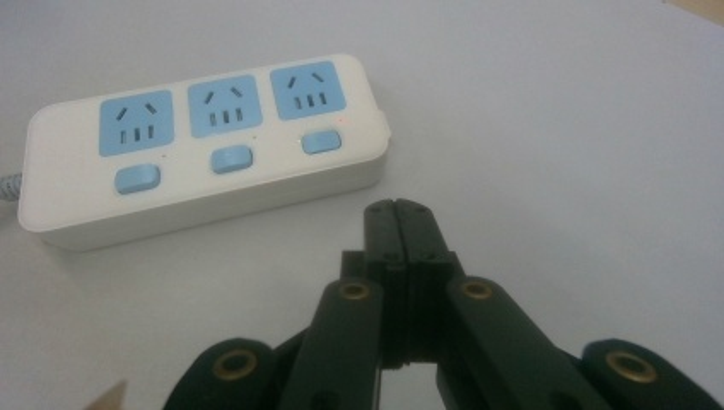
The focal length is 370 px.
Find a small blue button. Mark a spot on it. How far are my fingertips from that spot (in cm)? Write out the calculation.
Where the fingertips would meet: at (390, 233), depth ≈ 11.2 cm
Small blue button: at (233, 158), depth ≈ 16.8 cm
Forward = object depth - fingertip depth = 16.8 - 11.2 = 5.6 cm
Right of the fingertips ≈ -6.7 cm
Down from the fingertips ≈ -3.0 cm
Total distance = √(forward² + right² + down²) = √(5.6² + (-6.7)² + (-3.0)²) = 9.2 cm
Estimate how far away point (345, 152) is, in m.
0.175
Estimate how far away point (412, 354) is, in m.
0.082
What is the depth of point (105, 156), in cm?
16.9
